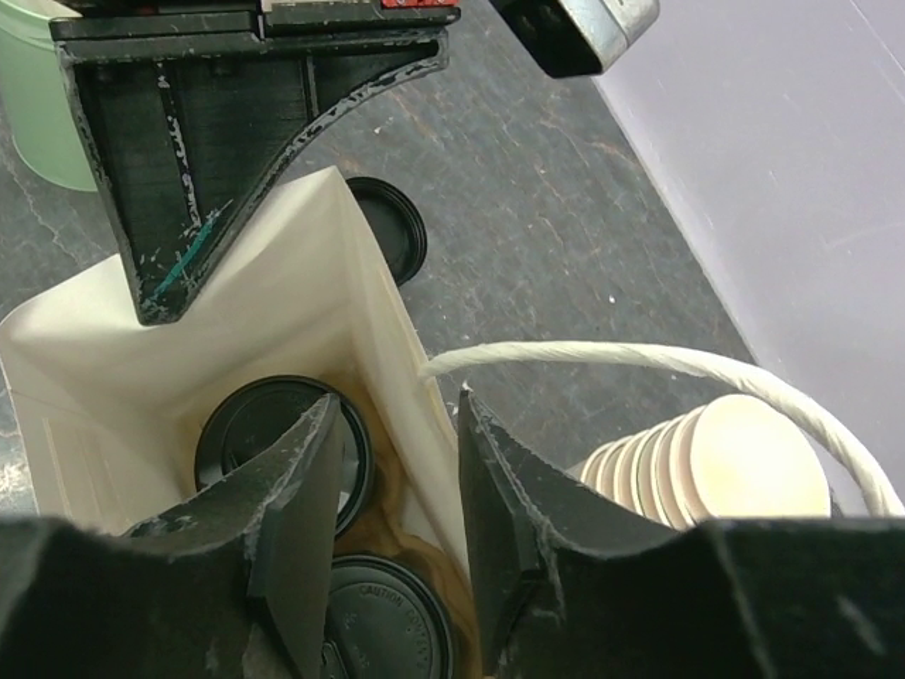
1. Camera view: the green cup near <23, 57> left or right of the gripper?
Going by the photo, left.
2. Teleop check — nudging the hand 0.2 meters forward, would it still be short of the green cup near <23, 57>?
yes
